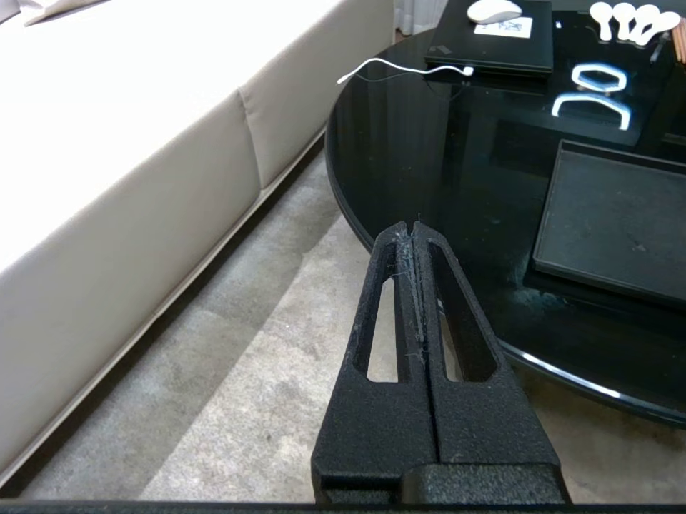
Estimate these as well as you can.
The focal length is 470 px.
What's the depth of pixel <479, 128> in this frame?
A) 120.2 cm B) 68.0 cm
B)
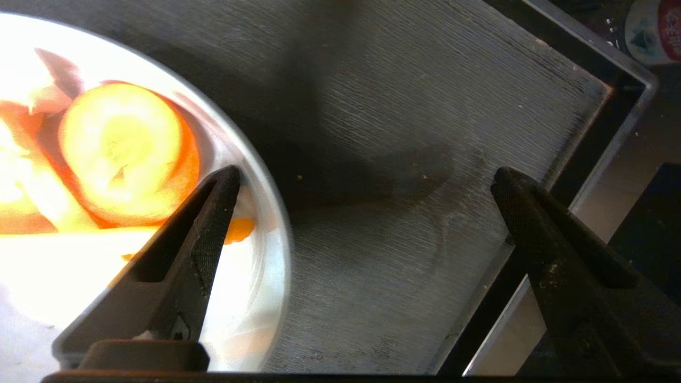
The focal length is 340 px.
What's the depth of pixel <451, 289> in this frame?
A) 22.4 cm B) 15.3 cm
B)
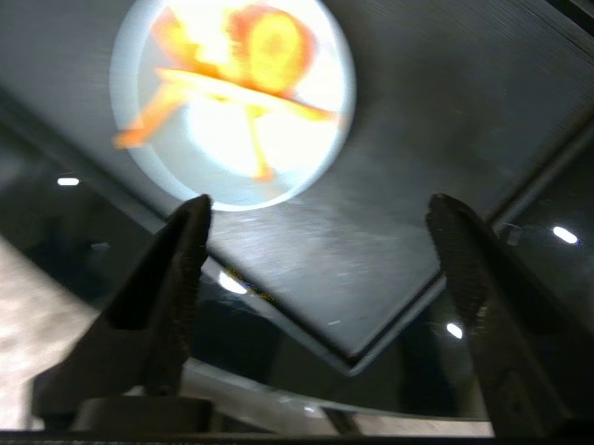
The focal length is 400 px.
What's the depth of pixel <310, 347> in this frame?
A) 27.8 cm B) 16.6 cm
A)
